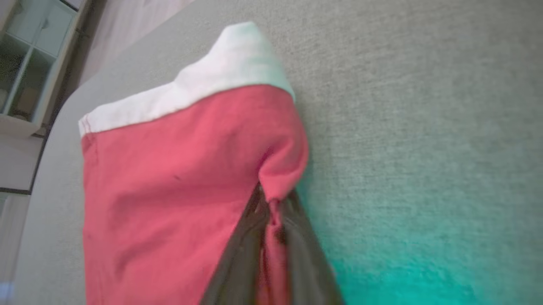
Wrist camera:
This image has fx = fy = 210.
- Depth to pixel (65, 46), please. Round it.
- 149 centimetres
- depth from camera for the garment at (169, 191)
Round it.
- 9 centimetres
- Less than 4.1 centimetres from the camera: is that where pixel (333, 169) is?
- No
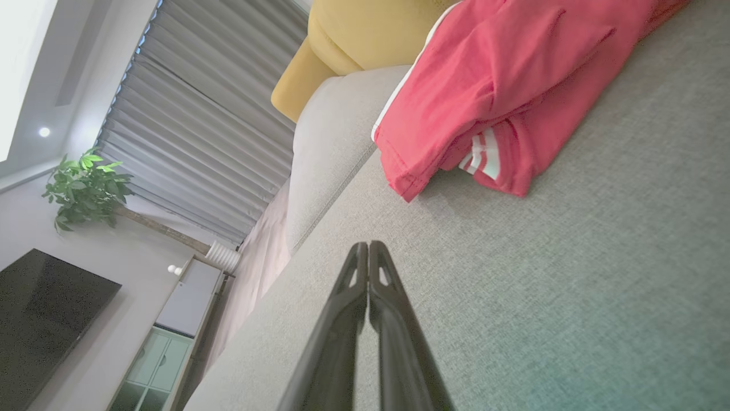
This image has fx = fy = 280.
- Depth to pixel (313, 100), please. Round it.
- 202 centimetres
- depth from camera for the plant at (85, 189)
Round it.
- 264 centimetres
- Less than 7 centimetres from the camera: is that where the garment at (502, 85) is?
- No
